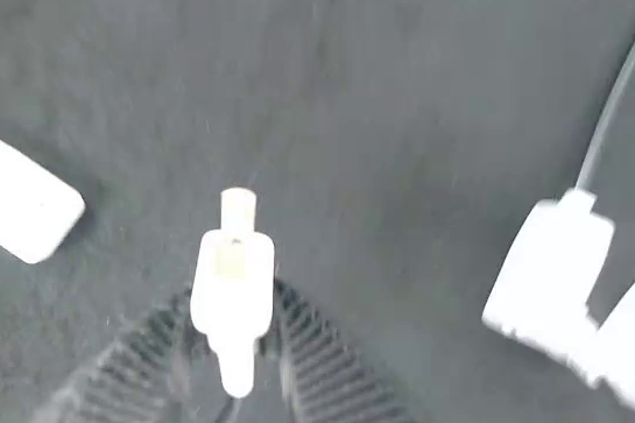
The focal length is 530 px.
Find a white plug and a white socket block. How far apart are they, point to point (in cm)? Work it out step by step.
White plug: pixel (232, 256), depth ≈ 11.0 cm
White socket block: pixel (1, 192), depth ≈ 18.6 cm
Gap in the image plane ≈ 8.6 cm
Depth gap = 18.6 − 11.0 = 7.6 cm
Distance = √(gap in the image plane² + depth gap²) = √(8.6² + 7.6²) = 11.5 cm
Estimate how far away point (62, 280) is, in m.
0.210
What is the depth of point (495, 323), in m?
0.232
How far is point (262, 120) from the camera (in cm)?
21.1
